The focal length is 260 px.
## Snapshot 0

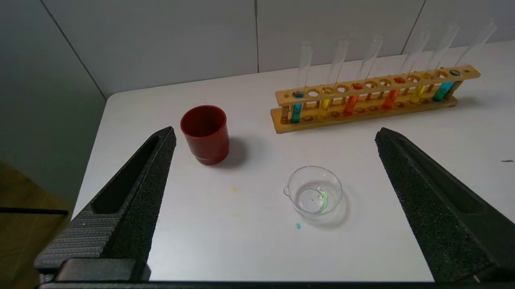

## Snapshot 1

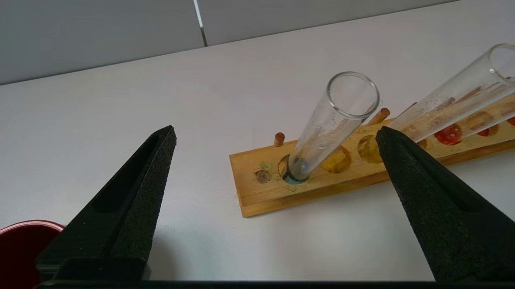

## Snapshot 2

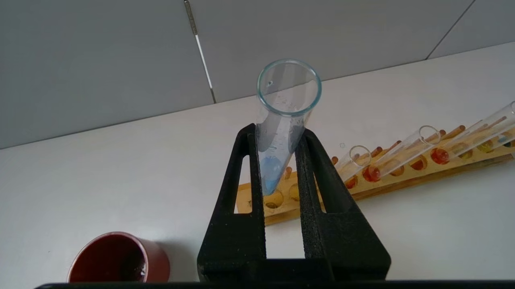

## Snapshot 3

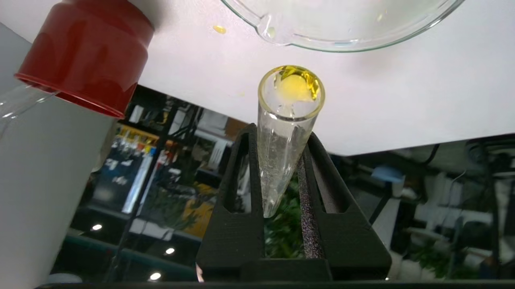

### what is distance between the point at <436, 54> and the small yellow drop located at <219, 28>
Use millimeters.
156

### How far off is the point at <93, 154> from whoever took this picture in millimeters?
810

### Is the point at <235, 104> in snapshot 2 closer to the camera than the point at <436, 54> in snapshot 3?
no

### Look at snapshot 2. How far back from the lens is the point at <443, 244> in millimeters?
348

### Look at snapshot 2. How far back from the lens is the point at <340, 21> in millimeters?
358

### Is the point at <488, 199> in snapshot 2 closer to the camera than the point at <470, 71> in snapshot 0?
yes

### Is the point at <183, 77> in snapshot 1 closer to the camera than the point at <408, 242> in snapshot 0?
yes

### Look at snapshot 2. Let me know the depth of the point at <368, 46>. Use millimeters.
417

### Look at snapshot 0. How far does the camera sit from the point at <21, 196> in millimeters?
1397

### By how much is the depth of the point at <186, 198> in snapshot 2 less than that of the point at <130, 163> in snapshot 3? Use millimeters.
2439

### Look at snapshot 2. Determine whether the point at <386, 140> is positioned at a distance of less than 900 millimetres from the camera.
yes

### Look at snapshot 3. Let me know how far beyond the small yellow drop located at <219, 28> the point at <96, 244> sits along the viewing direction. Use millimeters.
2751

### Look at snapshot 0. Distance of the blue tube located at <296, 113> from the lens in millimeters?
531

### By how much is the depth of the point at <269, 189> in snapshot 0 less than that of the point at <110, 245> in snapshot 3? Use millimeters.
2519

